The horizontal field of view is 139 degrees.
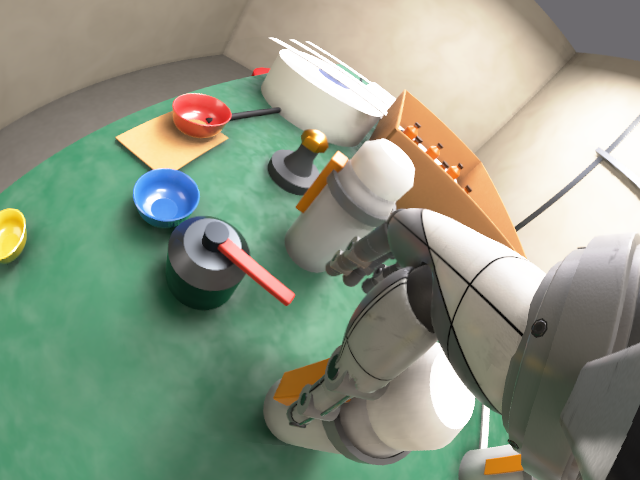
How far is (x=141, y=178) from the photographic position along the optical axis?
0.27 metres

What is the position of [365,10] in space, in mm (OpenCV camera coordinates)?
(442, -2232, 1845)

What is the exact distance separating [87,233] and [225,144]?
11.65 inches

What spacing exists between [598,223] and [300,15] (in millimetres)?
3022

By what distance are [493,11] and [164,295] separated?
3076 mm

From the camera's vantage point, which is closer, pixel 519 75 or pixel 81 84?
pixel 81 84

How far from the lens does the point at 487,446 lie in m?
0.36

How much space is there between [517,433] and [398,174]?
0.26m

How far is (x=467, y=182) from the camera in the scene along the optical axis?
1.11 meters

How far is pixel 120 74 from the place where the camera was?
1.42 meters

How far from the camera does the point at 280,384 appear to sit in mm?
211

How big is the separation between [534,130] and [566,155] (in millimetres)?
604

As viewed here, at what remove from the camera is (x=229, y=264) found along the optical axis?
0.798ft

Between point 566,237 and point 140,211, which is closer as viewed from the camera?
point 140,211

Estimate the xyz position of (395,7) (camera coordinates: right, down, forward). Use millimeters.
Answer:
(719, -2215, 1739)

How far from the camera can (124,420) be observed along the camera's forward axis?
0.16 meters

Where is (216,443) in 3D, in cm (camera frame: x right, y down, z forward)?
(-10.5, 20.6, 19.6)

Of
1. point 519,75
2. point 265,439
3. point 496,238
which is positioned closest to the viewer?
point 265,439

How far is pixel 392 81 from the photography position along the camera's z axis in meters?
2.25

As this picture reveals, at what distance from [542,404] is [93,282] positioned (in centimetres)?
34.4

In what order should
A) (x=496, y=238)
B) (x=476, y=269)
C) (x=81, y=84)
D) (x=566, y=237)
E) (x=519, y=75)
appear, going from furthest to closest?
(x=519, y=75) > (x=81, y=84) > (x=566, y=237) > (x=496, y=238) > (x=476, y=269)

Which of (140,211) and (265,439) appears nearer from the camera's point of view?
(265,439)

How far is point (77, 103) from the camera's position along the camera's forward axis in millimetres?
1078
